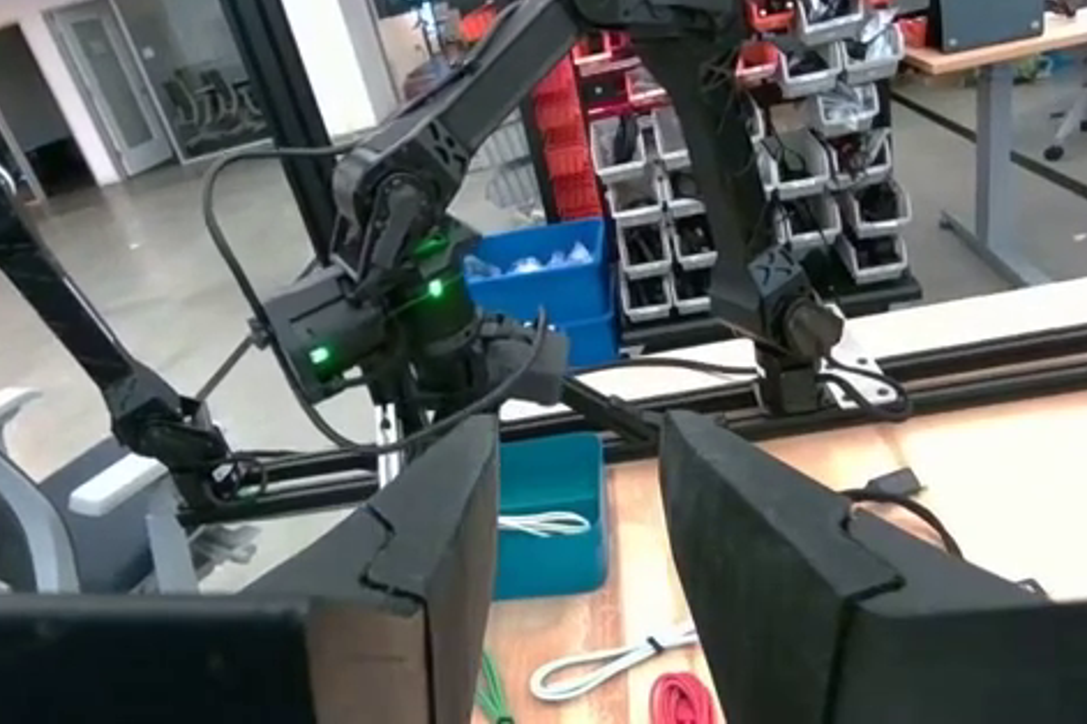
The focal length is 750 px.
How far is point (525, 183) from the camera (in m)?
2.882
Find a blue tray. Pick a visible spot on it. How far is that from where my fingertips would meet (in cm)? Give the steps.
Where the fingertips would meet: at (576, 440), depth ≈ 10.9 cm
Blue tray: at (550, 566), depth ≈ 57.3 cm
Ahead = object depth - fingertip depth = 57.3 - 10.9 = 46.4 cm
Right of the fingertips ≈ 2.6 cm
Down from the fingertips ≈ 17.6 cm
Straight-line distance = √(ahead² + right² + down²) = √(46.4² + 2.6² + 17.6²) = 49.7 cm
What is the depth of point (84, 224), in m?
5.332
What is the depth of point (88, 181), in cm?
547.6
